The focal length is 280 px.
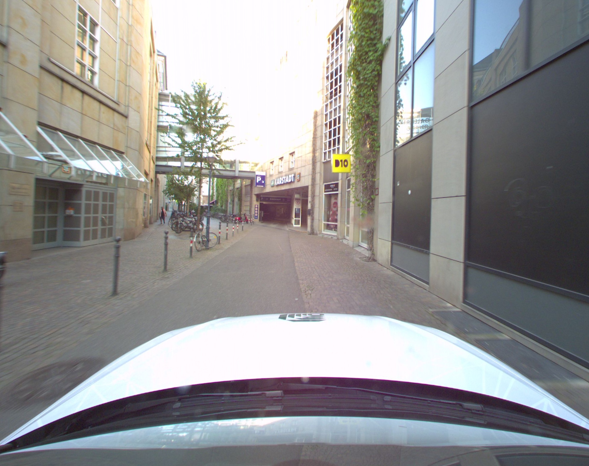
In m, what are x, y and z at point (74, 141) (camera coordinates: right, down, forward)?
(-7.63, -3.13, 9.47)

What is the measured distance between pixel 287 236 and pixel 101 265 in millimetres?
9954

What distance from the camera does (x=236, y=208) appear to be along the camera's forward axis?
40.5 meters

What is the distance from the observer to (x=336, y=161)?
12.0 meters

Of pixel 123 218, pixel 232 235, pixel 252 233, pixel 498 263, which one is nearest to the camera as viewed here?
pixel 498 263

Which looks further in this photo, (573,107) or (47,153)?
(47,153)

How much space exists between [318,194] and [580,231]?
1525 cm

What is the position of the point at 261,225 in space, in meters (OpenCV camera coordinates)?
(-3.24, -0.79, 27.48)

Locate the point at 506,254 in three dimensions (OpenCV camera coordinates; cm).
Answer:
(263, 25, 346)

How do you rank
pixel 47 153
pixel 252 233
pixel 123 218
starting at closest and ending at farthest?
pixel 47 153 → pixel 123 218 → pixel 252 233

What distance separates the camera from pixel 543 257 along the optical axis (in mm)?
2949

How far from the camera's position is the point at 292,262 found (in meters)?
8.43

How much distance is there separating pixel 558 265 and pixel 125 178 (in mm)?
12026

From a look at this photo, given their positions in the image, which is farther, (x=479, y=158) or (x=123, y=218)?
(x=123, y=218)

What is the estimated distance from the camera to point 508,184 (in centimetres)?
335

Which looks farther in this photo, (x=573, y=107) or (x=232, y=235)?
(x=232, y=235)

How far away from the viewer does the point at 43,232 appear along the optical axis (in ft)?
33.4

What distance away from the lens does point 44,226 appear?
958 cm

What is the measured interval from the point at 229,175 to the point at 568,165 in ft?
90.0

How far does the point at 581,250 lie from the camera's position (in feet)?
8.37

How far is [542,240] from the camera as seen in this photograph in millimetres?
2958

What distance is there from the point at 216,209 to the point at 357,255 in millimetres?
39860

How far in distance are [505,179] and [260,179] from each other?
81.3 ft
